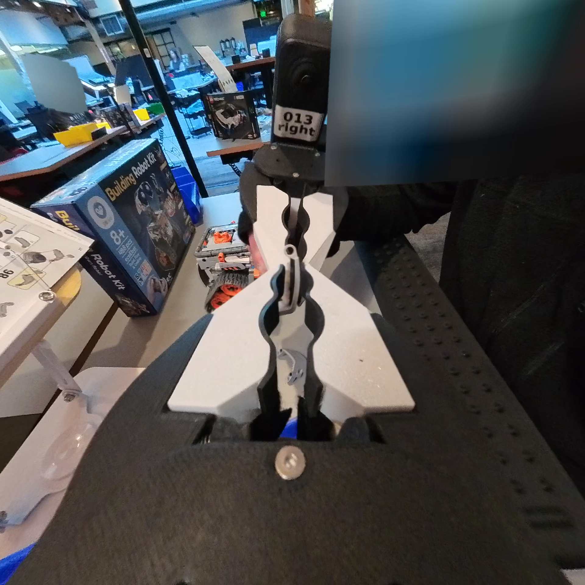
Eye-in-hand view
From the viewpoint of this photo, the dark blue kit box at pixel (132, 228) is 420mm away.
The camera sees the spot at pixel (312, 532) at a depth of 41mm.
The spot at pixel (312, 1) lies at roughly 2762mm from the camera.
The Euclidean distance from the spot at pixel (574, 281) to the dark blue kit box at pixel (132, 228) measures 569mm.
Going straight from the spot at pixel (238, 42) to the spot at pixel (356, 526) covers 6975mm.
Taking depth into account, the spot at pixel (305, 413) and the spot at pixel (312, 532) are 277mm apart.
